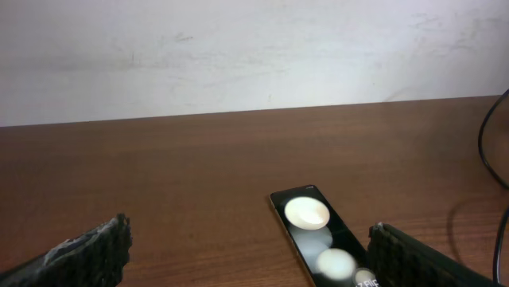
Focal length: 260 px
Side offset from my fingertips to the phone? No need to be exact. -> It's 3 inches right.
Going 13 inches along the direction the fingers point: short of the phone still? -> No
Up or down relative to the camera picture to get the arm pointing at the phone? -> Down, in the camera frame.
